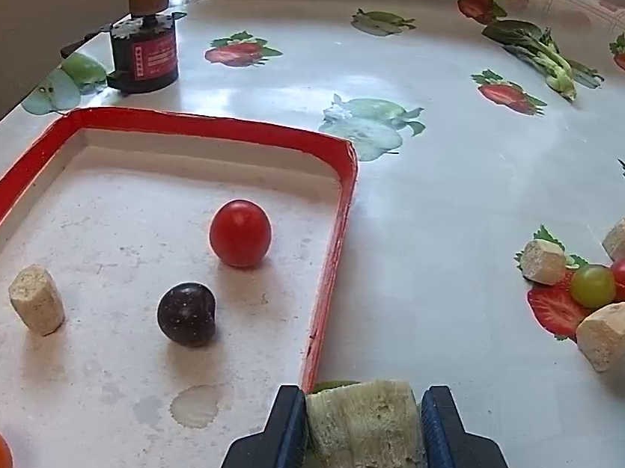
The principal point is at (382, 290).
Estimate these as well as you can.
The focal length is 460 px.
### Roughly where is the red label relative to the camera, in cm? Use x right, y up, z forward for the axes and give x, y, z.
(-17.4, 18.7, 30.8)

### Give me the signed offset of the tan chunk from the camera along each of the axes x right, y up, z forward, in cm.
(-14.5, -0.8, 17.0)

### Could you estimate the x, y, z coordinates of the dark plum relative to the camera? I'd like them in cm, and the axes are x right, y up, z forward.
(-7.4, -1.4, 18.4)

